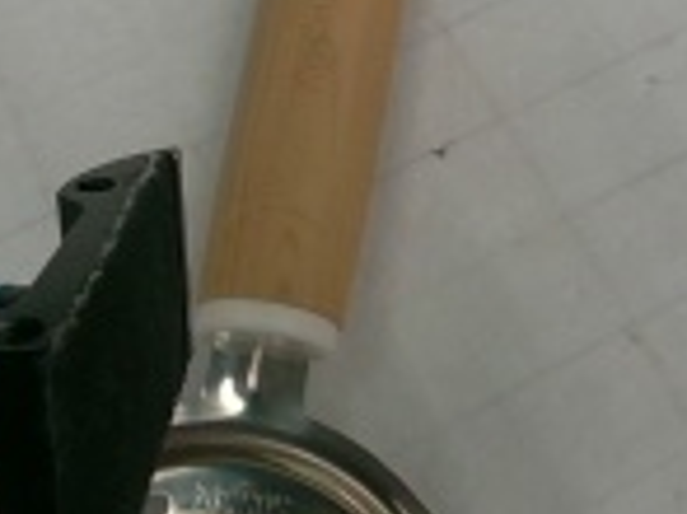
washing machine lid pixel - No washing machine lid in this image
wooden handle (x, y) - (329, 21)
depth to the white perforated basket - No white perforated basket in view
